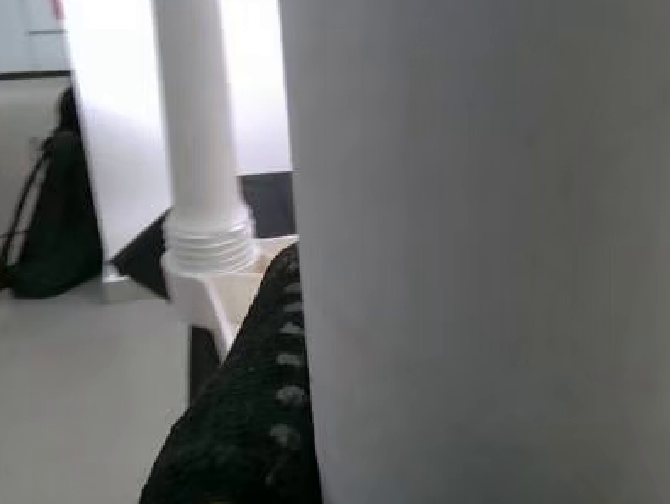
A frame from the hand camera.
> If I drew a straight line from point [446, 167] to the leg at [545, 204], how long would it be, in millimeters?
around 8 mm
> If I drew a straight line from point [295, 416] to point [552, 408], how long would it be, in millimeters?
around 22 mm
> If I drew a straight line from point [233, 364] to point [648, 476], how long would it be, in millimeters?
around 39 mm
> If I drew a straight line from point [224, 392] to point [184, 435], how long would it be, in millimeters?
around 5 mm
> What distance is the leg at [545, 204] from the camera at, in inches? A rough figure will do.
around 2 in
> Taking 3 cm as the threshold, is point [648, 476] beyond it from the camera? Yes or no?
yes
